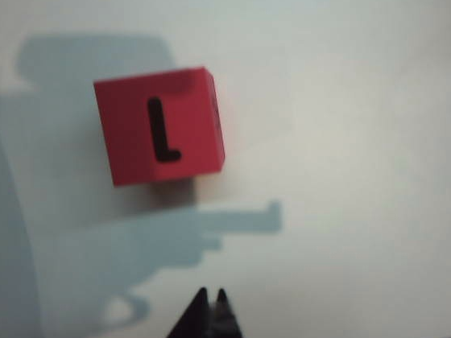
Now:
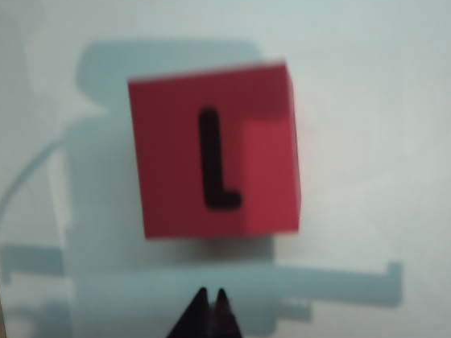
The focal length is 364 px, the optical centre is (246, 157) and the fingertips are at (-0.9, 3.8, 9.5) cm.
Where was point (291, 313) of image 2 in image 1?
[209, 244]
